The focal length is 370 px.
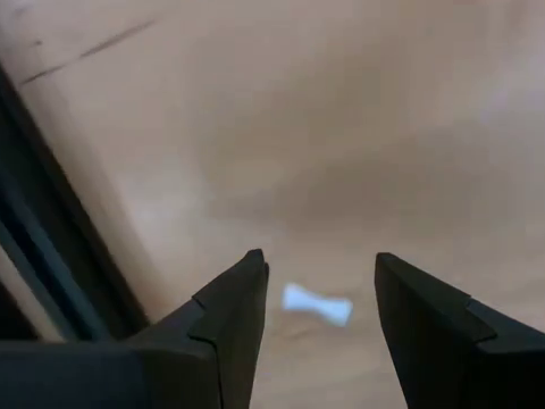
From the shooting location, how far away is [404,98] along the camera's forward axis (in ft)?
0.35

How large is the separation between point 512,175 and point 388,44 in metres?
0.05

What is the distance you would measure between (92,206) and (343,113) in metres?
0.09

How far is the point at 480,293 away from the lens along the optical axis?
120mm

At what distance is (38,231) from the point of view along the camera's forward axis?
0.12m

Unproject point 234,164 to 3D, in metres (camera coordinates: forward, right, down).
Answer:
(0.120, -0.012, -0.013)

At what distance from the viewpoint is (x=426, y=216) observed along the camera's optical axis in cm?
11.5

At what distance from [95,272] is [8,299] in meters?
0.04

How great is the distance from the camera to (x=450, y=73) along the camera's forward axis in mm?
101

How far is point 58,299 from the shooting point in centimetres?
13.4

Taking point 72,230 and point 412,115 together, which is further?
point 72,230

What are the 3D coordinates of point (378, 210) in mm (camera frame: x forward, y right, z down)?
(117, 34, 2)

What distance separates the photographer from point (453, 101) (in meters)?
0.10

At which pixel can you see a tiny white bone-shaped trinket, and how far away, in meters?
[318,303], 0.132 meters

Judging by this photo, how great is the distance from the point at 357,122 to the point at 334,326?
7.4cm

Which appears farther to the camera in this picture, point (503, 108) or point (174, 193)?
point (174, 193)

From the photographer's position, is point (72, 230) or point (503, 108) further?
point (72, 230)

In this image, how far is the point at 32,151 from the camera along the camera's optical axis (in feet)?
0.41
